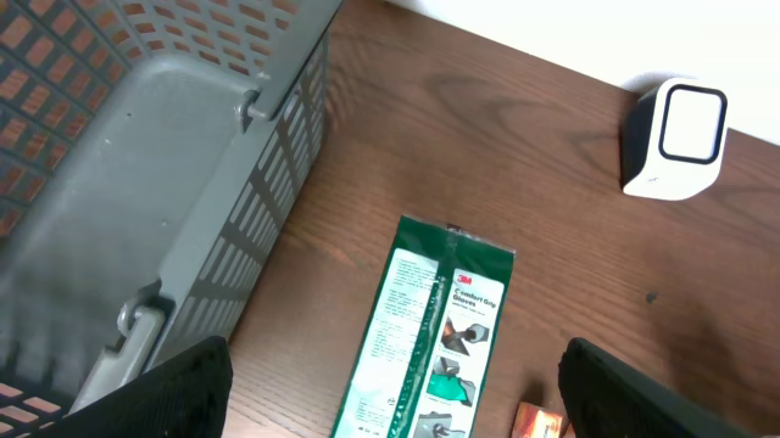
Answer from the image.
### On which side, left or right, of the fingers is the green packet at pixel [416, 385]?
Right, I think.

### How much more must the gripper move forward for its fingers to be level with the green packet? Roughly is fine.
Roughly 22 cm.

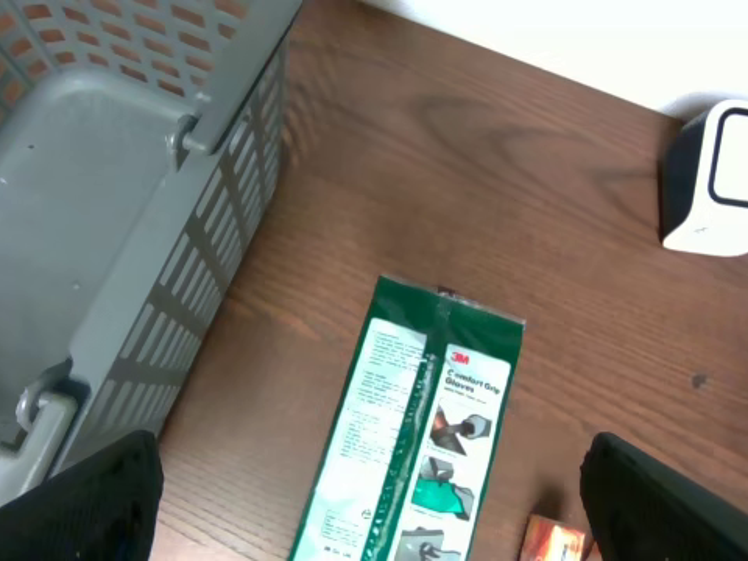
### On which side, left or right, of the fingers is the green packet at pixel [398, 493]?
Right, I think.

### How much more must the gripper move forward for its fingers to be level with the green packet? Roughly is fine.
Roughly 22 cm.

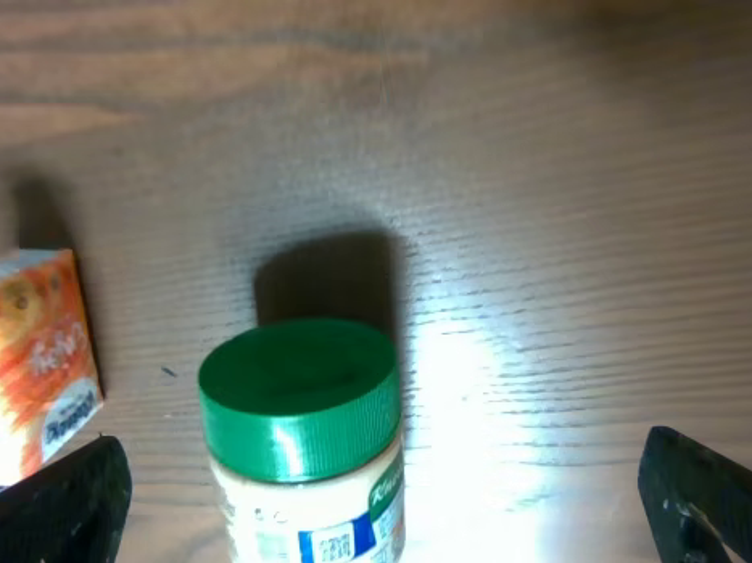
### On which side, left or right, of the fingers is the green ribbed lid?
Left, I think.

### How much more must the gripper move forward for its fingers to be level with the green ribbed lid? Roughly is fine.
Roughly 6 cm.

